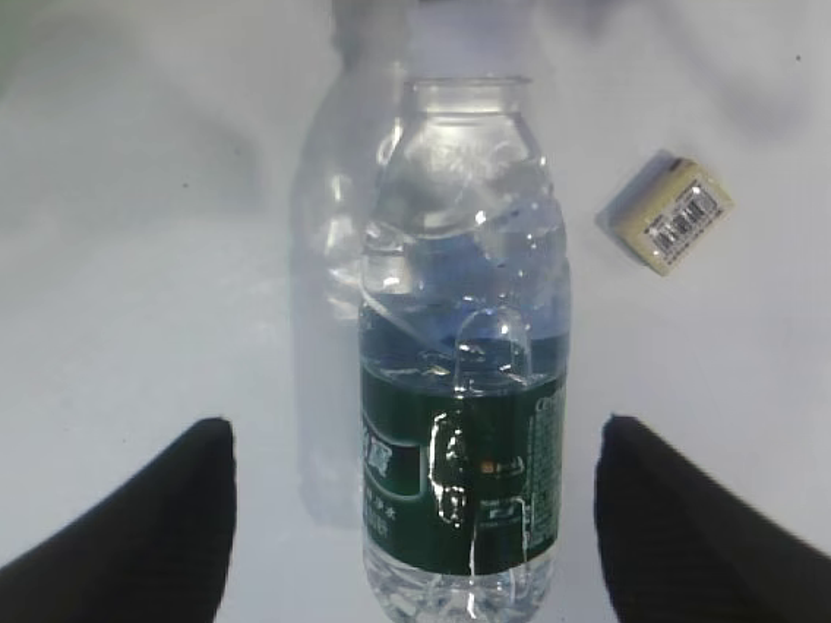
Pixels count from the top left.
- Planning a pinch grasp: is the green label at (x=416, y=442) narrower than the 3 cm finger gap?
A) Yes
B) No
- B
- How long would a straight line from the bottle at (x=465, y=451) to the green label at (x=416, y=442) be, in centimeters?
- 1.3 cm
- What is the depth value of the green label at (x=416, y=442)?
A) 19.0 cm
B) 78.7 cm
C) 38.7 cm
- A
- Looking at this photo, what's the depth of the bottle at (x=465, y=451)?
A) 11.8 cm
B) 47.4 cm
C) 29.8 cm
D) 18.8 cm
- D
